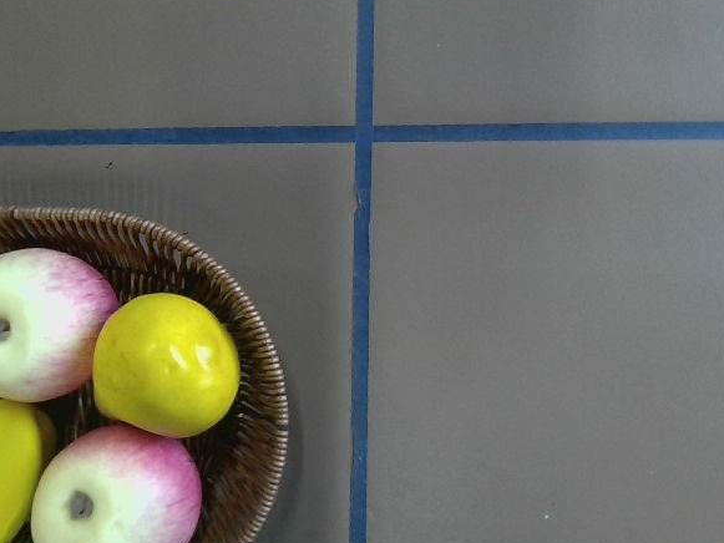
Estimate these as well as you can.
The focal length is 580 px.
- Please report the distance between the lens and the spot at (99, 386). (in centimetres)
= 28.4
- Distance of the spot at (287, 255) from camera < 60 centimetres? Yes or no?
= yes
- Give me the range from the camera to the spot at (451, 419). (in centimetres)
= 34.6
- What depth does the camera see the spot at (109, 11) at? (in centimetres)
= 35.2
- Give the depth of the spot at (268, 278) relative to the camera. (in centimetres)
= 35.0
